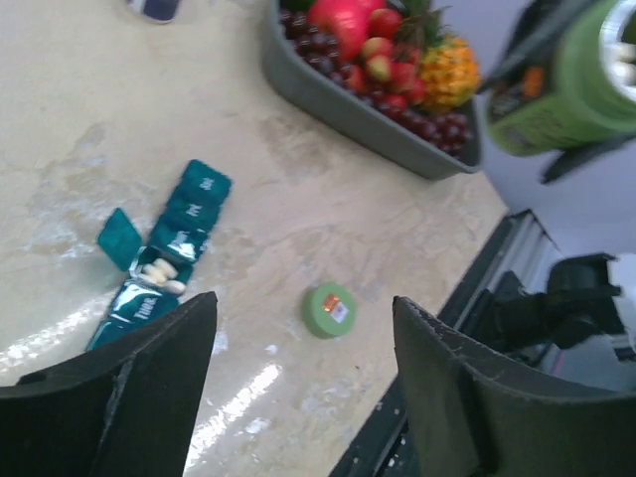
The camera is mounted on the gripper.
[INFO] lens-to-pixel <512, 102> distance (centimeters): 17
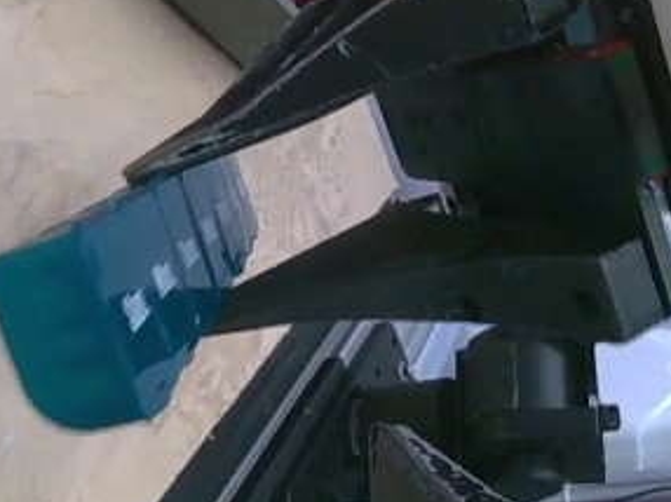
[INFO] lens-to-pixel <191, 442> distance (centimeters): 42
